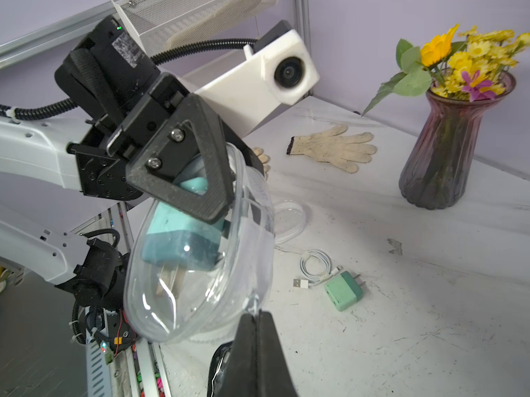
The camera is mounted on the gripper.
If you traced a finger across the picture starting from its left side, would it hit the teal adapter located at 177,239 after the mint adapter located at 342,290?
no

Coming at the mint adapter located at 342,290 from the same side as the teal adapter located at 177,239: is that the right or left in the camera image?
left

